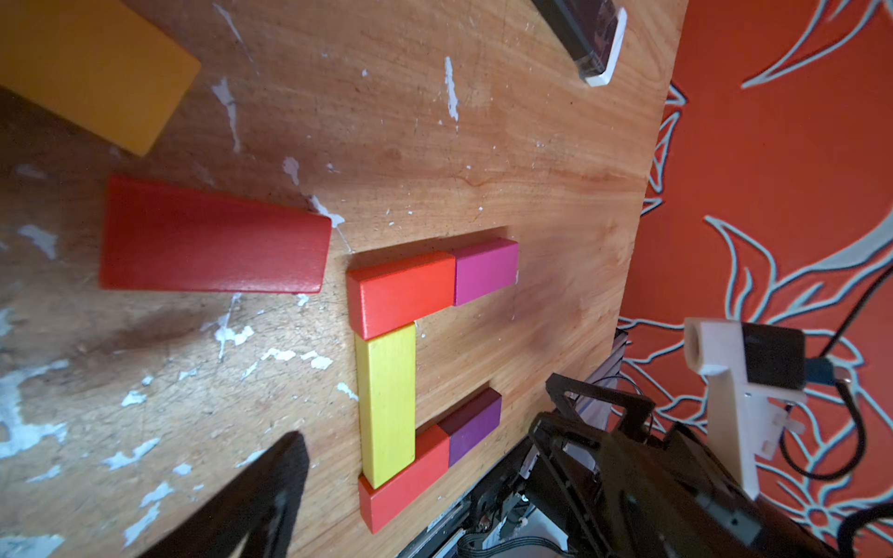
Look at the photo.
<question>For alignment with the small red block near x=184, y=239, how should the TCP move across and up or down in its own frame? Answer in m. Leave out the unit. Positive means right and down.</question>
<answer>-0.079, -0.054</answer>
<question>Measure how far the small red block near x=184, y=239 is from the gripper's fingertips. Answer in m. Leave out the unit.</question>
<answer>0.098</answer>
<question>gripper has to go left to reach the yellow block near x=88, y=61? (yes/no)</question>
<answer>yes</answer>
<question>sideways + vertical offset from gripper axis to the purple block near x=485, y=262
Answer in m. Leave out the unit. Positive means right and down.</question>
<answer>0.021, -0.005</answer>
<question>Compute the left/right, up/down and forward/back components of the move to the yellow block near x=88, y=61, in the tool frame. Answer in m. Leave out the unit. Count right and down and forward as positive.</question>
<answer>-0.088, -0.096, 0.026</answer>
